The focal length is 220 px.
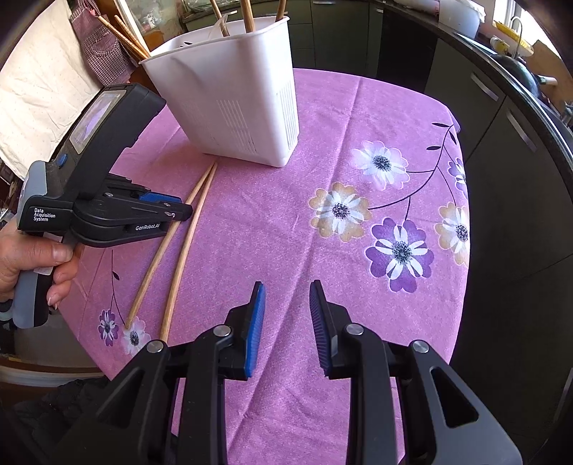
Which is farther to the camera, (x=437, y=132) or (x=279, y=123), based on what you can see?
(x=437, y=132)

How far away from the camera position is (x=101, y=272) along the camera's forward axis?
9.00 inches

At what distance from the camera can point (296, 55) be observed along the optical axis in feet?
4.153

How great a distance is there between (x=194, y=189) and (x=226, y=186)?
4.0 cm

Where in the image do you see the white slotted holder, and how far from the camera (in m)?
(229, 92), 0.153 m

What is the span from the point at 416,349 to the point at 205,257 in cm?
20.2

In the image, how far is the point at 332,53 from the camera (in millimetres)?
1223

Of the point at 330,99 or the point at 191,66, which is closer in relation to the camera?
the point at 191,66

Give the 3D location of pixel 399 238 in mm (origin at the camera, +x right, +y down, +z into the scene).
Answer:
(113, 2, 197)

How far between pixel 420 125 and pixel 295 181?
21.6 cm

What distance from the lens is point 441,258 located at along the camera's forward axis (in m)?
0.182

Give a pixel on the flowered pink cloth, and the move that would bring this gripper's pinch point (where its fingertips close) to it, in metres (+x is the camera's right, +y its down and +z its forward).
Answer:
(358,207), offset (0.074, -0.065, 0.085)

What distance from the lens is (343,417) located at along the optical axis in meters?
0.141

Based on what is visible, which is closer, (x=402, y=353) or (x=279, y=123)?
(x=402, y=353)

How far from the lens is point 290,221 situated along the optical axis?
8.61 inches

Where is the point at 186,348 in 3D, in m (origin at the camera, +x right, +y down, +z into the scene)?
(-0.038, 0.043, 0.071)

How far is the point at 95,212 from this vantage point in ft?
0.312

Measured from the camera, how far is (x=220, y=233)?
0.734 ft

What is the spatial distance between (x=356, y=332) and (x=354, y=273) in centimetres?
12.2
